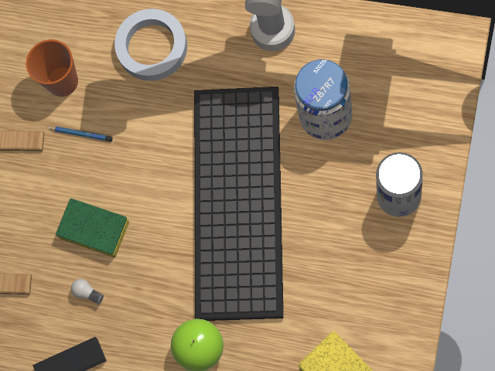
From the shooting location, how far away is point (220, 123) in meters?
2.162

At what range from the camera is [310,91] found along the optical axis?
202.4 centimetres

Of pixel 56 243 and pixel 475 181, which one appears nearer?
pixel 56 243

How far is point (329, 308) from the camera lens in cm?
208.6

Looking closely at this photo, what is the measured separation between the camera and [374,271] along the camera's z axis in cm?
209.4

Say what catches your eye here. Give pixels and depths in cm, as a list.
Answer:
- keyboard (237, 204): 212.8 cm
- cup (52, 67): 221.9 cm

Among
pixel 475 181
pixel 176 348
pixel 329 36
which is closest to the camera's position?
pixel 176 348

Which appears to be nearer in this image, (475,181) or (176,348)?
(176,348)

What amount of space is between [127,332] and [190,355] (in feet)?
0.433

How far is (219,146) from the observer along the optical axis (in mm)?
2152

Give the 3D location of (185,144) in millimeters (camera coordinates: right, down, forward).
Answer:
(-95, -62, 2176)

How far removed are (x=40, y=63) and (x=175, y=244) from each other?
35.1 centimetres

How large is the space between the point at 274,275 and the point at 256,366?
13.6 cm

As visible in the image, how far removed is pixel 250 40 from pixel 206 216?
0.294 meters

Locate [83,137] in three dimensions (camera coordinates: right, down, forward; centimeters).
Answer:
(-25.4, -7.5, 219.6)

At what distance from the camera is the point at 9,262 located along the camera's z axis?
2154 mm

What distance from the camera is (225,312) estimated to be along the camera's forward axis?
208.6 centimetres

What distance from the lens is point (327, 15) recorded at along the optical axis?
2.210 m
